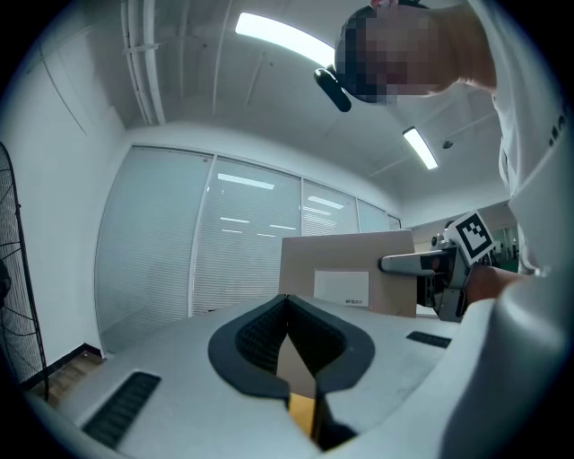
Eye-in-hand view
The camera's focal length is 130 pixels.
- Looking at this photo, is the spot at pixel (305,153) or the spot at pixel (267,183) farther from where the picture was taken?
- the spot at pixel (305,153)
- Could you estimate how much farther the spot at pixel (375,217) is from the camera than the spot at pixel (204,226) in meters?
- approximately 1.28 m
- Would the spot at pixel (375,176) be more than 6 m from the camera in this shot? Reply YES or NO.
- NO
- Tell me the distance from the viewpoint to the spot at pixel (321,220). Report lengths in meters.
- approximately 1.78 m
- Could you estimate how far the spot at pixel (303,207) is from the camera in meters?
- approximately 1.69 m
